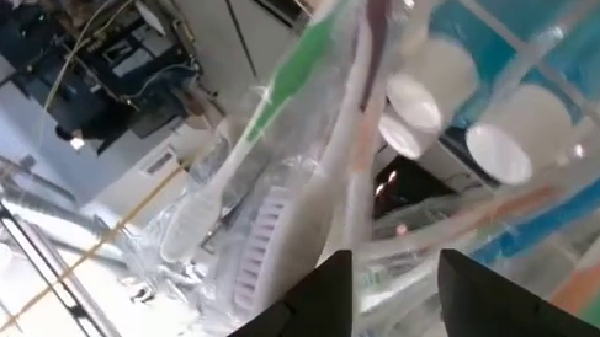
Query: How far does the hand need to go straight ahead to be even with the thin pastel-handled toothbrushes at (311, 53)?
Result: 5.5 cm
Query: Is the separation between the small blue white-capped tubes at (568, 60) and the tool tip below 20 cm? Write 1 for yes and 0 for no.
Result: 1
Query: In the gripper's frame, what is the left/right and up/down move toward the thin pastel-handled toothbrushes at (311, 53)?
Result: 2.7 cm to the left, 5.4 cm up
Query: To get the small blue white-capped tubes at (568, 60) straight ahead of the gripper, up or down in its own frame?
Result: up
